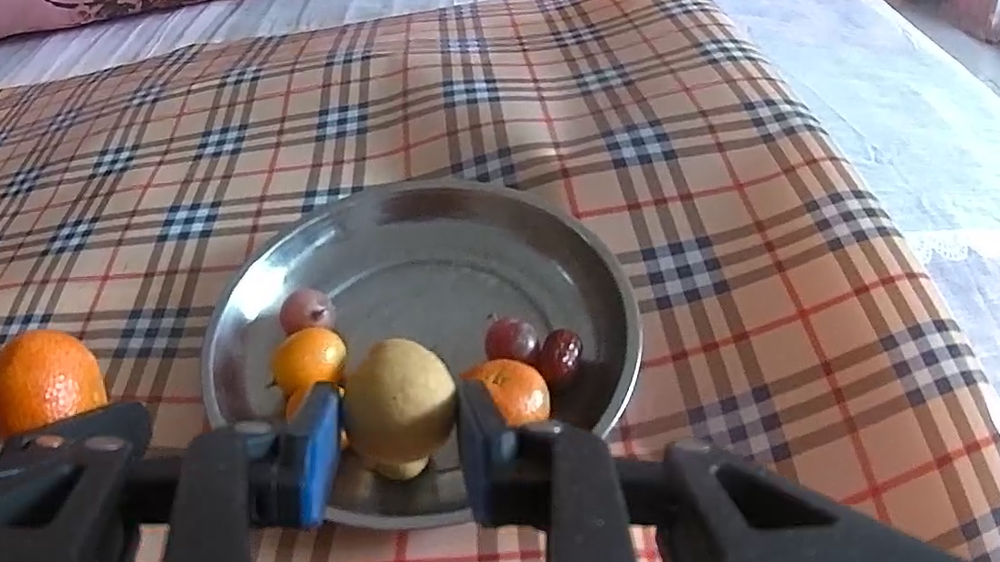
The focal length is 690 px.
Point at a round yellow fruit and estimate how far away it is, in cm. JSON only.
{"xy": [398, 404], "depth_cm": 13.2}
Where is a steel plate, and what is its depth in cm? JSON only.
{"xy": [409, 259], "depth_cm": 38.8}
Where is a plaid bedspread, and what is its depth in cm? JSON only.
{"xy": [99, 206], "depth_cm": 48.3}
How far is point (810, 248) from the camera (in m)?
0.310
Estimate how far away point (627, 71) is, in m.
0.479
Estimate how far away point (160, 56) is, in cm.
72.5
